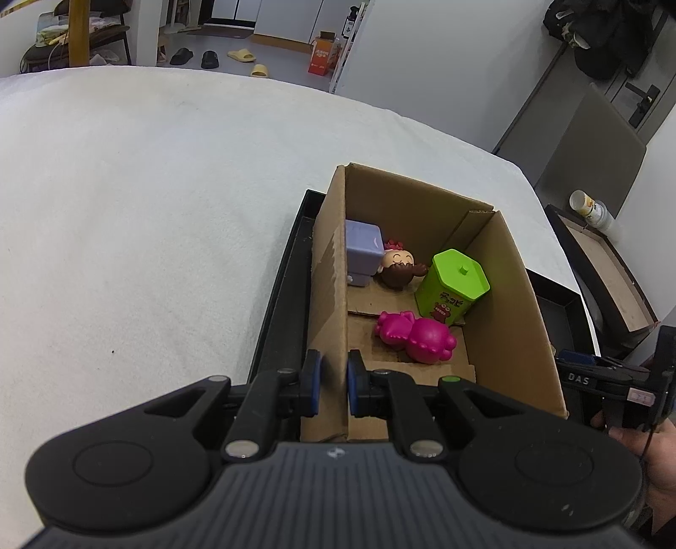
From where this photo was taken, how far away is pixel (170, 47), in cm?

154.0 centimetres

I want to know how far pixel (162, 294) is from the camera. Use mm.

218 millimetres

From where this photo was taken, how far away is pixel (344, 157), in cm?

40.6 centimetres

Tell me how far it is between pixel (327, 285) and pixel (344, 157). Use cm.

28.6 centimetres

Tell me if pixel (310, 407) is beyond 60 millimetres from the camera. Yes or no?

Yes

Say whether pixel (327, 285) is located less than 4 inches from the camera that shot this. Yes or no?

No

